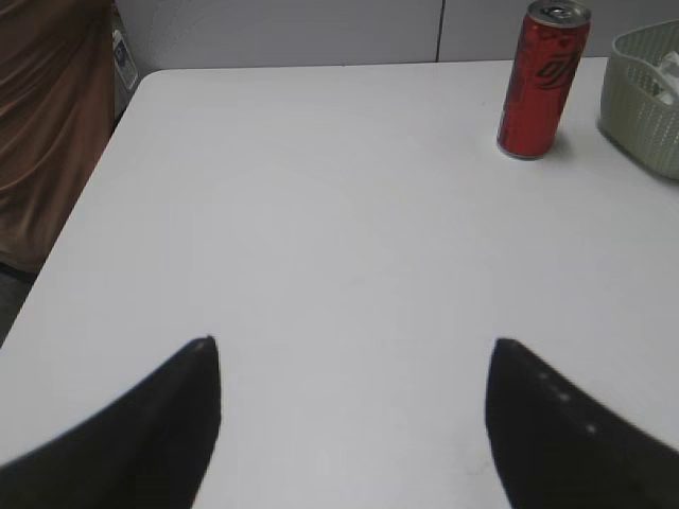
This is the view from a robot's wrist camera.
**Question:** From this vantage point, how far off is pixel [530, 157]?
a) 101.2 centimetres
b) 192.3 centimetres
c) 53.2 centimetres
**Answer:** c

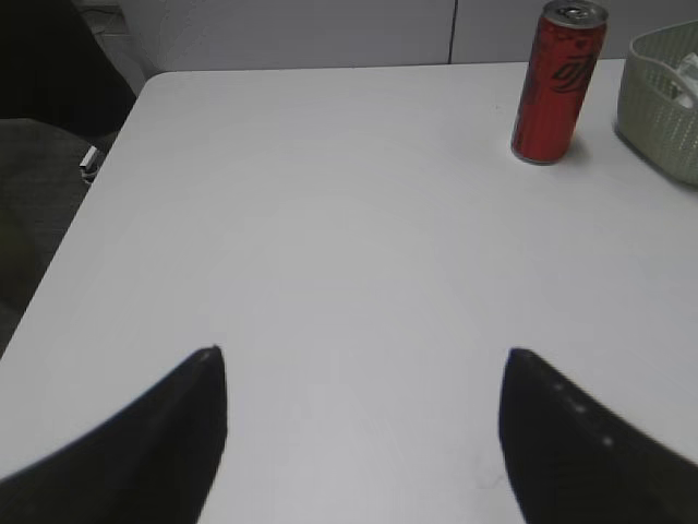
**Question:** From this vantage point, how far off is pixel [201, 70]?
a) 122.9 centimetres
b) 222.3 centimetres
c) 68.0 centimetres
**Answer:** c

